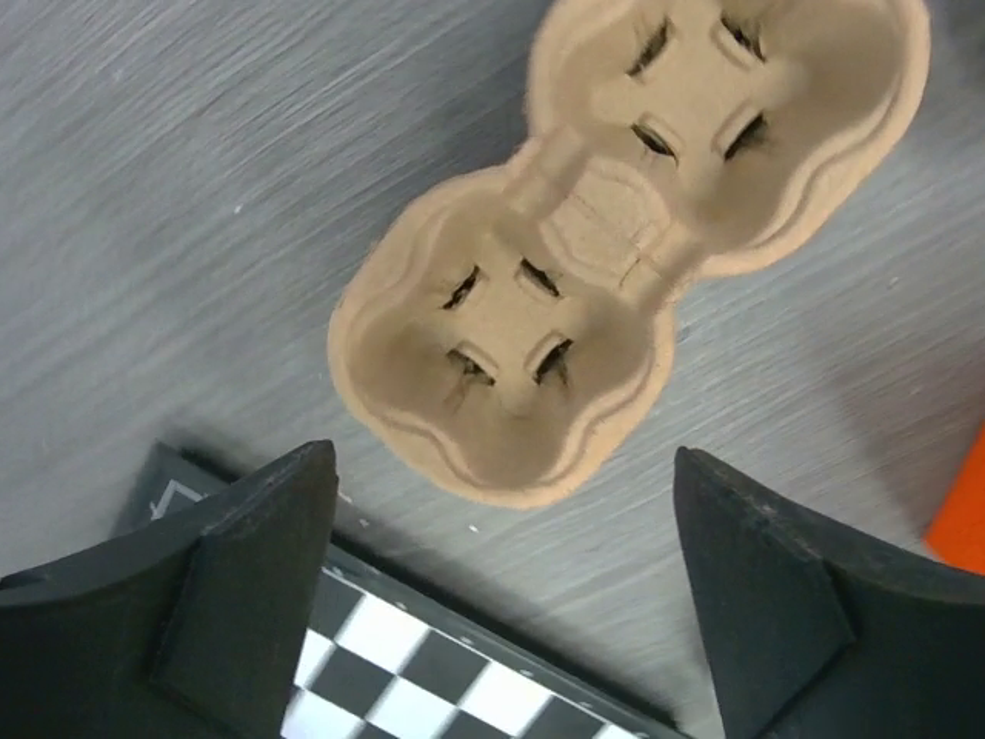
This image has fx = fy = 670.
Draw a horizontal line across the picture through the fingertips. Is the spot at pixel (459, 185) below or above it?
above
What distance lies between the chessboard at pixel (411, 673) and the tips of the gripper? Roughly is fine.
0.24 m
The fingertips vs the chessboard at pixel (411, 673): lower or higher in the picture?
higher
